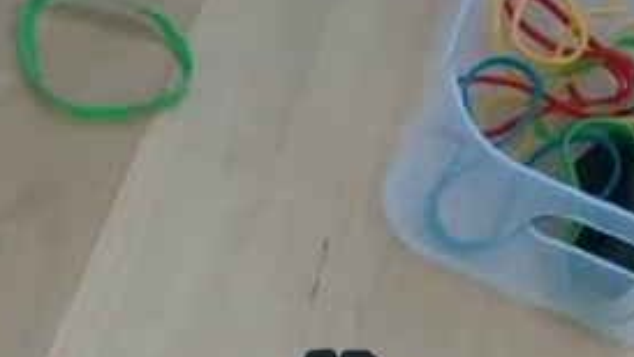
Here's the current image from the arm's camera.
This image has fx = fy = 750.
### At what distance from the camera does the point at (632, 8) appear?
The camera is 354 mm from the point at (632, 8).

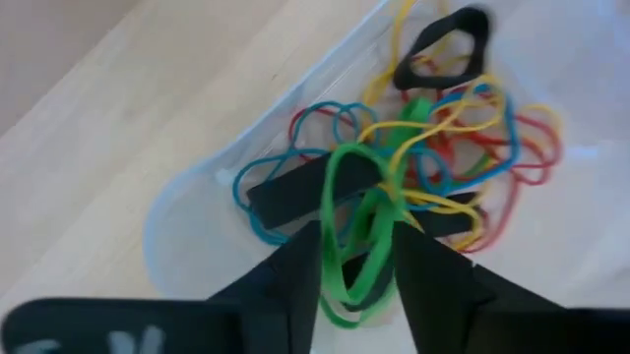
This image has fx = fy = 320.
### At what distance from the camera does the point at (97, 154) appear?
The camera is 150 mm from the point at (97, 154).

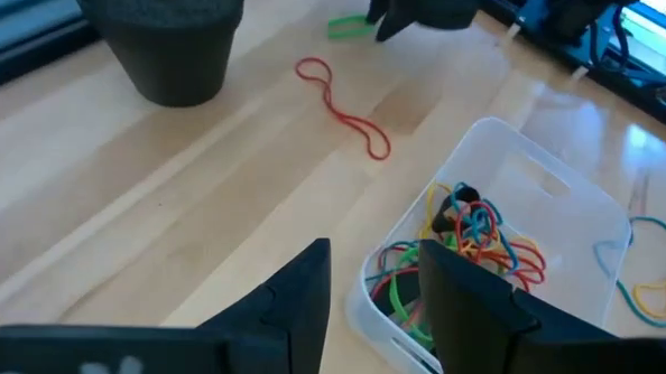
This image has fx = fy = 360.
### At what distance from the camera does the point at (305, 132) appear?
The camera is 346 mm from the point at (305, 132).

